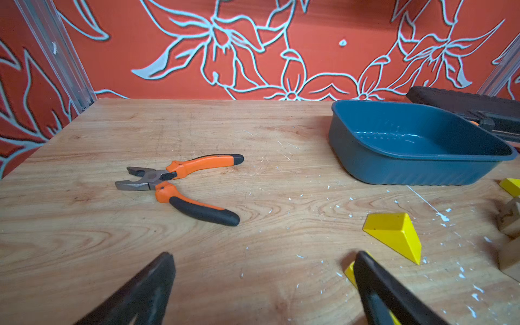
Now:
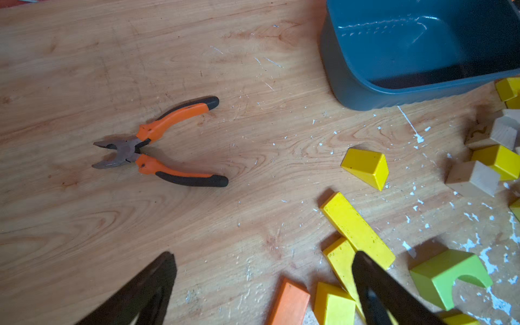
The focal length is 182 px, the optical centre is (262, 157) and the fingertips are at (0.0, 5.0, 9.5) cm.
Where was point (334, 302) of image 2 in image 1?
out of view
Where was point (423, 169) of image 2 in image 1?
[463, 249]
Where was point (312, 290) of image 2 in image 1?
out of view
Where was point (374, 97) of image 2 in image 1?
[384, 163]
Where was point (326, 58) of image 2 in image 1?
[334, 143]
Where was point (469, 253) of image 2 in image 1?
out of view
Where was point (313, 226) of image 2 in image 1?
[339, 296]
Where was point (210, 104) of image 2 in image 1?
[236, 158]
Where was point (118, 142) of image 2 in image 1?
[148, 169]
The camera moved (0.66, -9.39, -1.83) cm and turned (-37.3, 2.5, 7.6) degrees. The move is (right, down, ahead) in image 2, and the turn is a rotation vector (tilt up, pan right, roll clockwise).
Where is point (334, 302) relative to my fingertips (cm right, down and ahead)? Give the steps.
Match in image 1: out of view, so can't triangulate
Estimated depth ~ 17.8 cm
Right of the camera ~ 7.0 cm
Down from the camera ~ 13.3 cm
Offset = (right, down, depth) - fingertips = (7.0, 13.3, 17.8) - (0.0, 5.0, 9.5) = (7.0, 8.3, 8.3) cm
Would closing now pinch that exact spot? no
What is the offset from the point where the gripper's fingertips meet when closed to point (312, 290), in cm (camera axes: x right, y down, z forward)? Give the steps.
Match in image 1: out of view, so can't triangulate
Estimated depth ~ 20.5 cm
Right of the camera ~ 5.7 cm
Down from the camera ~ 14.0 cm
Offset = (right, down, depth) - fingertips = (5.7, 14.0, 20.5) - (0.0, 5.0, 9.5) = (5.7, 9.0, 11.0) cm
Would closing now pinch that exact spot? no
